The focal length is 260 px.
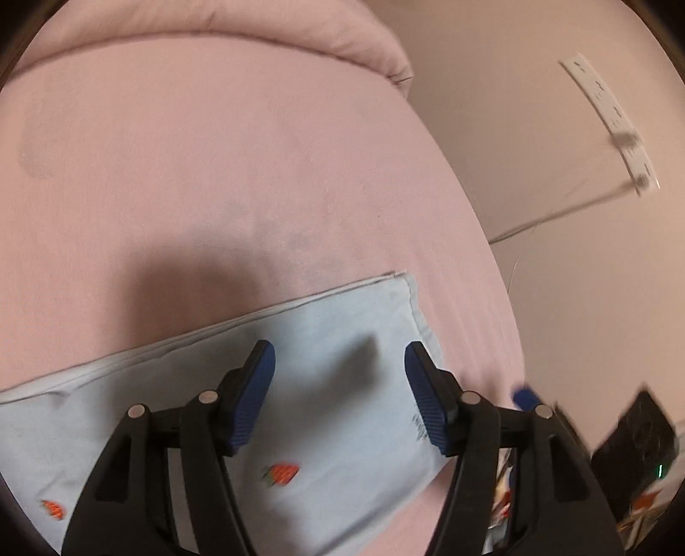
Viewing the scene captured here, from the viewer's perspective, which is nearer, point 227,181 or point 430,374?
point 430,374

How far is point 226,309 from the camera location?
11.9 centimetres

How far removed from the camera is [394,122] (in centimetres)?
29.4

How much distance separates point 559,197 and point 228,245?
79.1 centimetres

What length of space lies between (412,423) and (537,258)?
0.722m

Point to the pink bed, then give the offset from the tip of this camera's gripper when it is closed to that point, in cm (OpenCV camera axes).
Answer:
[213,170], offset (-7.7, -9.9, 0.4)

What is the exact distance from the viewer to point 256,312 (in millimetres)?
127

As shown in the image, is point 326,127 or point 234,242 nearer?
point 234,242

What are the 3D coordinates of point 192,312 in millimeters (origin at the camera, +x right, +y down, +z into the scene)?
(-70, 15, 108)

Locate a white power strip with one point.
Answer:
(613, 119)

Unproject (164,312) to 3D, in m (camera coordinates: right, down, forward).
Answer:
(-0.082, 0.015, 0.100)

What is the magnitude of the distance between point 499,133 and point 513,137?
45 millimetres

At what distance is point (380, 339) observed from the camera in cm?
16.9

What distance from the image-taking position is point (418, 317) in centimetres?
19.8

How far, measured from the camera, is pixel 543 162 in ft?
1.706

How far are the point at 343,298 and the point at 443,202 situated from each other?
20.9 centimetres

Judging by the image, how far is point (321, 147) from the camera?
0.196m

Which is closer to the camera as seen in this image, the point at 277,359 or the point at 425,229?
the point at 277,359

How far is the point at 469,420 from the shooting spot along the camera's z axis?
66mm
